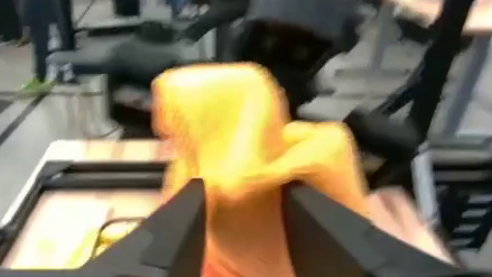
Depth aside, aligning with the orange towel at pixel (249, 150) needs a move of 0.2 cm to the right and 1.0 cm up.
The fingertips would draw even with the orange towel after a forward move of 0.8 cm.
